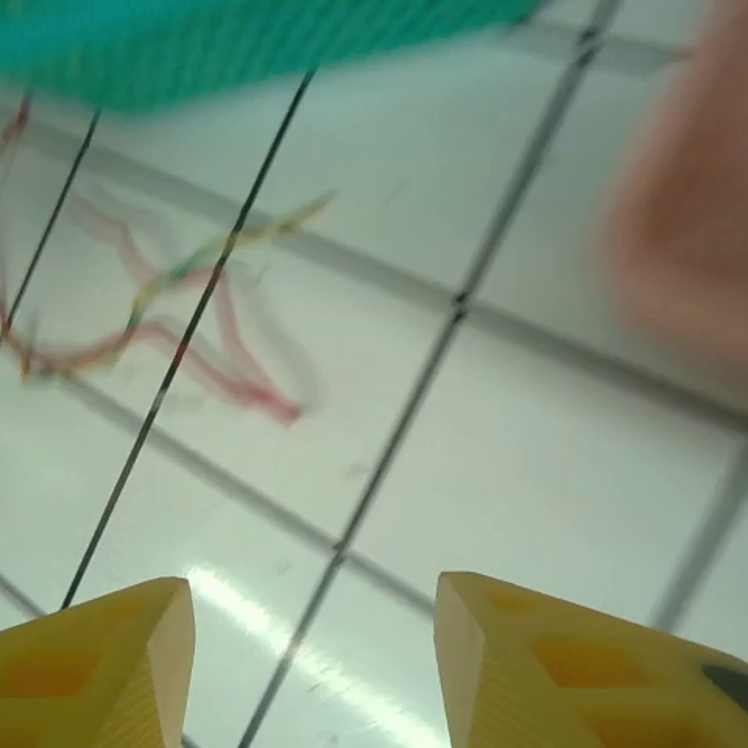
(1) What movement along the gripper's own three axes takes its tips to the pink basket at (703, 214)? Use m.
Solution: right by 0.122 meters, up by 0.034 meters and forward by 0.124 meters
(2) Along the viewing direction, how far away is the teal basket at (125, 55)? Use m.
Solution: 0.209 meters
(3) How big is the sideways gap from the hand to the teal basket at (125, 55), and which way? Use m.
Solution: left by 0.062 meters
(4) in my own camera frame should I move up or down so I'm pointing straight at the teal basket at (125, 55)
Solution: up
